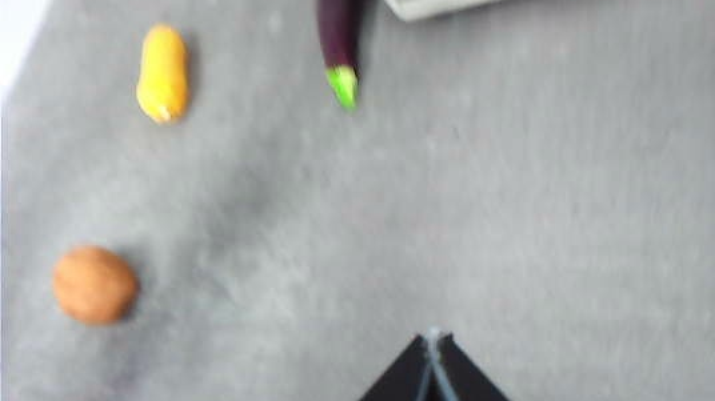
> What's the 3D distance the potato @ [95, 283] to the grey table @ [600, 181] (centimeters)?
42.4 cm.
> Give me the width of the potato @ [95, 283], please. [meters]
0.074 m.
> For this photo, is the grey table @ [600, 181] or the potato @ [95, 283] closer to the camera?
The grey table.
